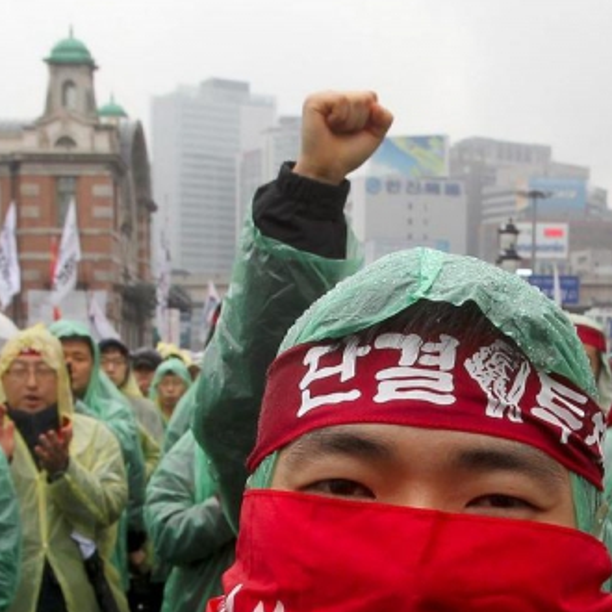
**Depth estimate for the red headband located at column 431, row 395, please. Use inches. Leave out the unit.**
34.0

